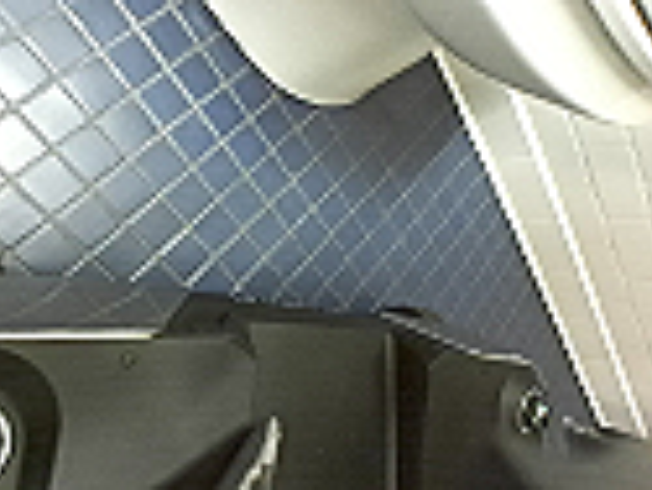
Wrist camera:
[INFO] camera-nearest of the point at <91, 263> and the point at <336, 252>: the point at <91, 263>
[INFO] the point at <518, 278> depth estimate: 40.4 in
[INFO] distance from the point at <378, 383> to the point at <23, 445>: 12.2 in
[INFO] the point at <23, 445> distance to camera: 10.1 in
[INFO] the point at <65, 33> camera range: 20.4 in
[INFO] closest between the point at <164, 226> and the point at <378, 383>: the point at <378, 383>
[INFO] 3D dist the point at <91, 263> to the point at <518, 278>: 33.7 in
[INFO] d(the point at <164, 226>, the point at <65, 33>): 9.1 in
